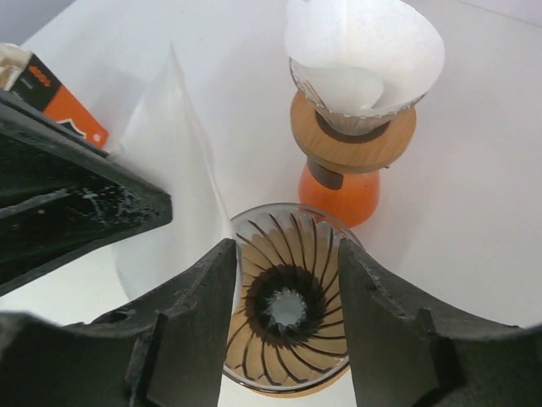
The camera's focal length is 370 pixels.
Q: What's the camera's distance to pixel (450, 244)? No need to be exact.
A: 38 centimetres
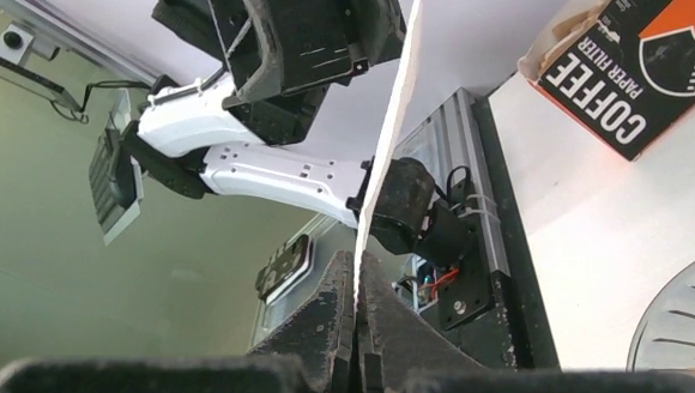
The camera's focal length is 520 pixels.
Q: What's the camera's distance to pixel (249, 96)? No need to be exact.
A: 25 centimetres
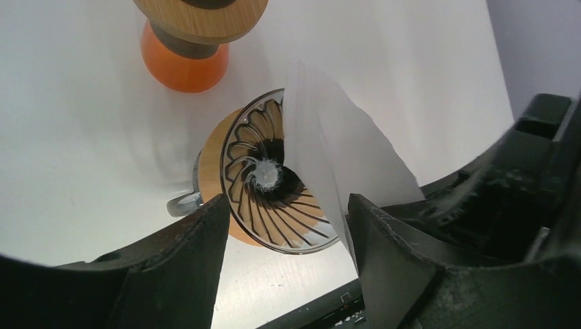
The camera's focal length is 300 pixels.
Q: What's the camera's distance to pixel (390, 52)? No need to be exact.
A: 45 centimetres
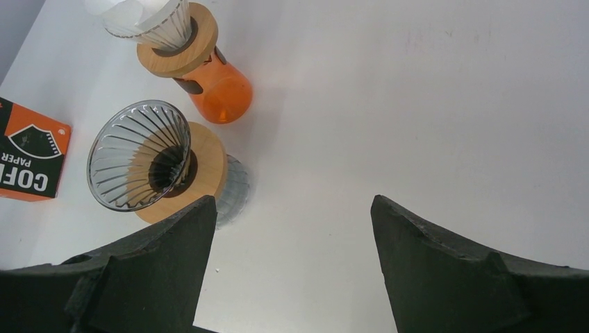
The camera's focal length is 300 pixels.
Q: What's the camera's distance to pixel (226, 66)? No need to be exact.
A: 40 centimetres
